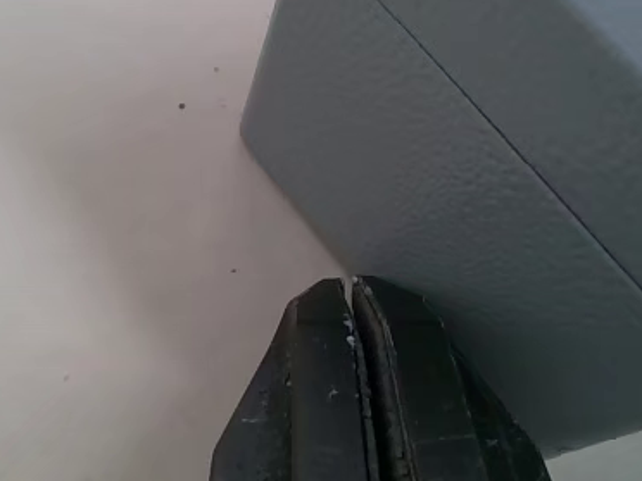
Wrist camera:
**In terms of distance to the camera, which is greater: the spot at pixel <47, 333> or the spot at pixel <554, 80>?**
the spot at pixel <47, 333>

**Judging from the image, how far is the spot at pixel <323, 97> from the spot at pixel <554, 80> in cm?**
3.0 centimeters

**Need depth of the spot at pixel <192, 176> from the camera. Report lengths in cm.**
10.5 centimeters

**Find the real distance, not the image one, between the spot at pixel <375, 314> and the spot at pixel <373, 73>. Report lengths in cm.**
2.7 centimeters

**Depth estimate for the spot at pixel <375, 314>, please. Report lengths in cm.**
7.9 centimeters

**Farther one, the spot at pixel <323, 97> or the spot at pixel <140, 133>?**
the spot at pixel <140, 133>

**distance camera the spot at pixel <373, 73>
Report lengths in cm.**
7.7 centimeters

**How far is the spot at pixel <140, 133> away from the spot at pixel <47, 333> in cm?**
3.5 centimeters

